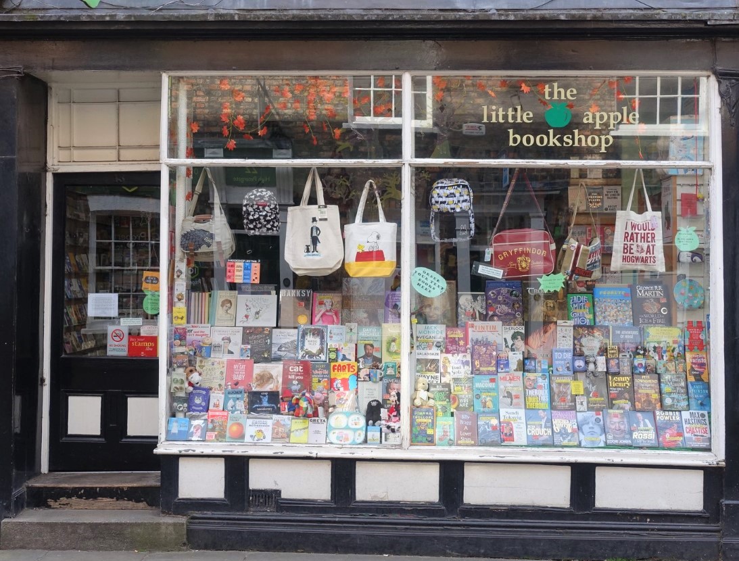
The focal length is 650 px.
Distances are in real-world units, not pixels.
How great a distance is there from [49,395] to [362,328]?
9.67ft

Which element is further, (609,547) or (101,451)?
(101,451)

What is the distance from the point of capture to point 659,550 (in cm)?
510

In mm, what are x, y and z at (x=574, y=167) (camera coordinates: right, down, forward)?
(1743, -958, 5523)

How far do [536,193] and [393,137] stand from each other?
1345 millimetres

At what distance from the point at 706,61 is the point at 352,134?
293cm

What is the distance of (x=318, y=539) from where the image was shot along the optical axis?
5.28m

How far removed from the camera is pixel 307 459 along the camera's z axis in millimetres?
5355

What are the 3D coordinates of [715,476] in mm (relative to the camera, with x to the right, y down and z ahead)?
(2739, 1554, 5137)

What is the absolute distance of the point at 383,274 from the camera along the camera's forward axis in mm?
5613

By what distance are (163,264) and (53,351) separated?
1.50 meters

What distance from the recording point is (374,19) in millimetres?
5109

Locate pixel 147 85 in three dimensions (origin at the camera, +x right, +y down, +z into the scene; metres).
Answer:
(-2.06, -1.81, 6.02)

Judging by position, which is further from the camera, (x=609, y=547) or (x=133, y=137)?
(x=133, y=137)

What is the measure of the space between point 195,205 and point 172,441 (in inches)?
79.6

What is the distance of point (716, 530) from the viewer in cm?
511

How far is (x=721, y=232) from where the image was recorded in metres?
5.17

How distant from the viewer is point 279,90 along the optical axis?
5621 mm

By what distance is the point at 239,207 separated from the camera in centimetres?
575

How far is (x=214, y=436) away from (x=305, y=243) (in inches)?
72.0

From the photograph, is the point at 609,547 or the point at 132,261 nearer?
the point at 609,547
